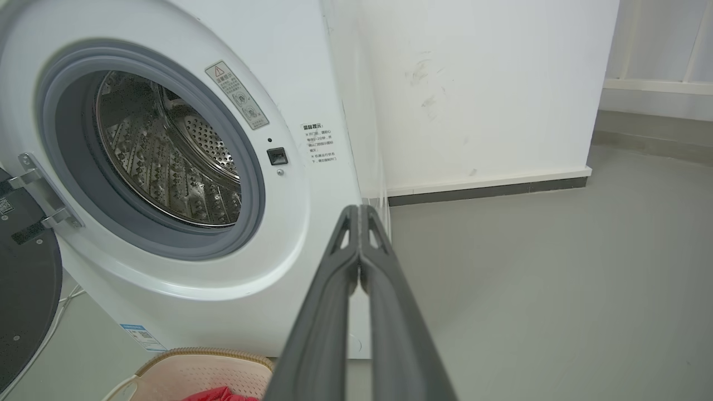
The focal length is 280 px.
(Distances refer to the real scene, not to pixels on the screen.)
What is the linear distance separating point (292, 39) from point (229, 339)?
23.34 inches

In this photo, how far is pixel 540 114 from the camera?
845 millimetres

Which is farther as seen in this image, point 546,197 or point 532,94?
point 546,197

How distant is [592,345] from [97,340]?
1.264 m

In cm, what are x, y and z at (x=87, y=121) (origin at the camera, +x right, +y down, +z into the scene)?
(-43.9, -12.4, 43.4)

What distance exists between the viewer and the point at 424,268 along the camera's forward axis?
30.77 inches

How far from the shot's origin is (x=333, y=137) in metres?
0.316

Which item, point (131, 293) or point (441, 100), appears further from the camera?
point (441, 100)

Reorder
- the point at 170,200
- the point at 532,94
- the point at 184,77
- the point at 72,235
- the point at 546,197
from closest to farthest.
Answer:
the point at 184,77 < the point at 72,235 < the point at 170,200 < the point at 532,94 < the point at 546,197

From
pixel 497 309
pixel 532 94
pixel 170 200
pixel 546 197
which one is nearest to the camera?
pixel 497 309

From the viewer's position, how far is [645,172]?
933 millimetres

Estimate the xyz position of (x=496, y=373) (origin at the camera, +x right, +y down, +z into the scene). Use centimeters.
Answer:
(27.2, 34.0, 51.4)

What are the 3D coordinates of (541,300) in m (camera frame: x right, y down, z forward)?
(0.431, 0.239, 0.623)

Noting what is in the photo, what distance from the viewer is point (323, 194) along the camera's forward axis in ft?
1.172

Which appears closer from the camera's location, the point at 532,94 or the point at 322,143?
the point at 322,143

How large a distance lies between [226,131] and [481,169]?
0.864m

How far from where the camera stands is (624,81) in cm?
115.6

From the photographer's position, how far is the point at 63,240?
0.470m

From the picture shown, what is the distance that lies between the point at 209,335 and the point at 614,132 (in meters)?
1.602

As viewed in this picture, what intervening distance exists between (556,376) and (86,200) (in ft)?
2.885

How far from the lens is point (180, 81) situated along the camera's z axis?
315mm

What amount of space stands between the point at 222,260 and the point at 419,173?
2.386ft

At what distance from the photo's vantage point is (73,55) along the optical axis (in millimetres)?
310
